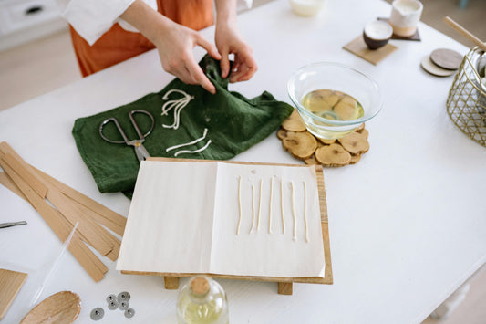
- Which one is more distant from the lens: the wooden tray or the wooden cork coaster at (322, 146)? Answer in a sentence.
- The wooden cork coaster is deeper.
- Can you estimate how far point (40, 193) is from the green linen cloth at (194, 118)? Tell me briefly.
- Looks like 31cm.
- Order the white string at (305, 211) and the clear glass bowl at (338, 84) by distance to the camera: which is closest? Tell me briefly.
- The white string, by the look of it.
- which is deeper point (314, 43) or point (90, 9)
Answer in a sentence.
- Point (314, 43) is deeper.
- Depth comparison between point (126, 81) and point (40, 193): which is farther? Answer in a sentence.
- That would be point (126, 81).
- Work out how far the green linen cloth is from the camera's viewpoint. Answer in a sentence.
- The camera is 117cm from the green linen cloth.
